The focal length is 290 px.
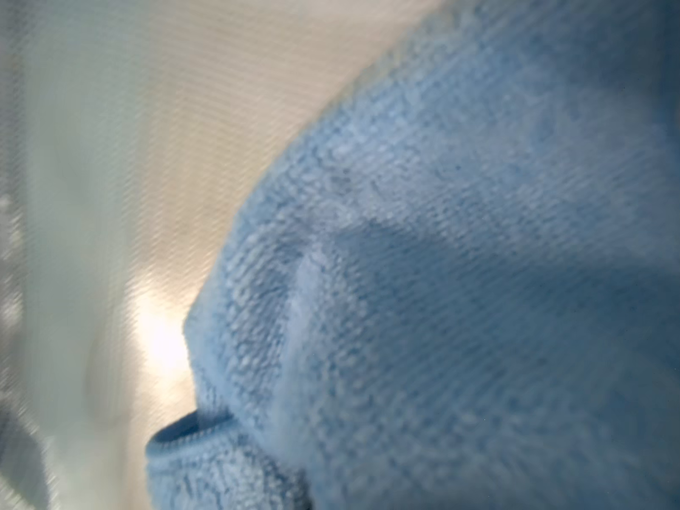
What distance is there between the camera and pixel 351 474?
0.239 ft

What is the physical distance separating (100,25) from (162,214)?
0.220 feet

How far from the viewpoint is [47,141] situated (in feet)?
0.413

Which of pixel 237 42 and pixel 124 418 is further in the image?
pixel 124 418

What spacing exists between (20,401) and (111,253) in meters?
0.099

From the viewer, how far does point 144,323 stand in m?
0.119

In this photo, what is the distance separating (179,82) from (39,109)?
0.229 ft

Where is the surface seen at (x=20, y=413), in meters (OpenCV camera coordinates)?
(-0.160, 0.074, 0.151)

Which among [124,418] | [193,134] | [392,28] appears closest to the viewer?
[392,28]

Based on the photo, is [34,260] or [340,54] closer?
[340,54]

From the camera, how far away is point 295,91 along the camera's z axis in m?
0.092

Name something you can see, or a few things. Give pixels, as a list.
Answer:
- bunched light blue cloth [474, 287]

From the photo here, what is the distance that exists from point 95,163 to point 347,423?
132 mm

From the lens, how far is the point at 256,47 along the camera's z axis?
3.70 inches

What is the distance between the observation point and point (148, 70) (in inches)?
4.23

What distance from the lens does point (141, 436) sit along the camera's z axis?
127 mm

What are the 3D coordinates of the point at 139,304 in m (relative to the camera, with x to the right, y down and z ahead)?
(-0.080, 0.019, 0.119)

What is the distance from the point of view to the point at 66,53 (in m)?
0.118
